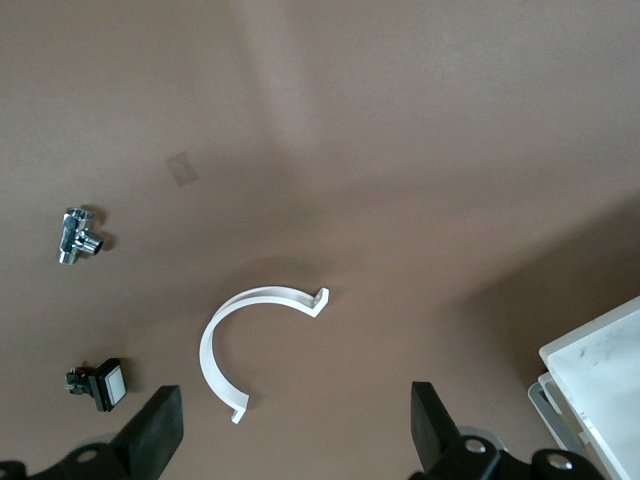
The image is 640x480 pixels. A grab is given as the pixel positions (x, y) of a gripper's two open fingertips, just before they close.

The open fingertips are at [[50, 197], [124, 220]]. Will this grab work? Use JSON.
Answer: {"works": false, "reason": "slips"}

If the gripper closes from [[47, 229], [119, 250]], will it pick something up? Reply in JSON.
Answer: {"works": true}

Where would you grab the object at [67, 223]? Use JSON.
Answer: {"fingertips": [[56, 231], [111, 249]]}

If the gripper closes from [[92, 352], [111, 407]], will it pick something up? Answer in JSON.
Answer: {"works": true}

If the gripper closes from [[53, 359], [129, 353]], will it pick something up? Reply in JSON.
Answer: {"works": false, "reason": "slips"}

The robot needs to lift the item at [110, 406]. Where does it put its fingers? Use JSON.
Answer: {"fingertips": [[67, 360], [131, 400]]}

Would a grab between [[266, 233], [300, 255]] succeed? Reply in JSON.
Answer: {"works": false, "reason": "misses"}

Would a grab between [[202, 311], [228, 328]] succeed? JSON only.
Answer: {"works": true}

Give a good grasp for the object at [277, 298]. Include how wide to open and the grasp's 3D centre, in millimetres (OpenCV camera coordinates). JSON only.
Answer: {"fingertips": [[201, 316], [225, 329]], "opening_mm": 31, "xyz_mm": [-123, 89, 435]}

